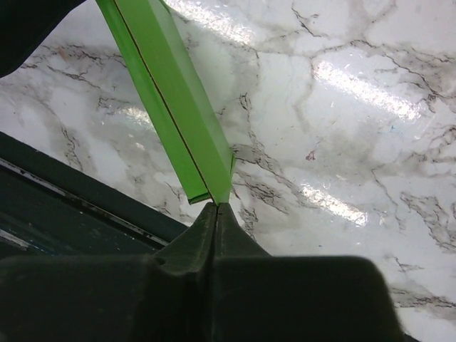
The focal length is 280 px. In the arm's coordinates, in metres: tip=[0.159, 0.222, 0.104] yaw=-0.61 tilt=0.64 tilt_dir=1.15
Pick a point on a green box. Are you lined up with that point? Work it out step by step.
Green box: at (167, 82)
Spot straight below the gripper: (237, 169)
Offset right in the image ≈ -0.025 m
Offset up in the image ≈ 0.065 m
Image right, in the arm's axes = (cos(yaw), sin(yaw)) = (cos(-0.61), sin(-0.61)) = (0.820, -0.573)
Image up, in the arm's axes = (-sin(yaw), cos(yaw)) = (0.573, 0.820)
Move = offset right · image right + offset up · image up = -0.025 · (0.820, -0.573) + 0.065 · (0.573, 0.820) = (0.017, 0.068) m
New position = tip + move = (0.159, 0.222) + (0.017, 0.068) = (0.176, 0.290) m
Length of the move = √(0.017² + 0.068²) = 0.070 m
Lined up (within 0.02 m)? 0.070 ≥ 0.02, so no
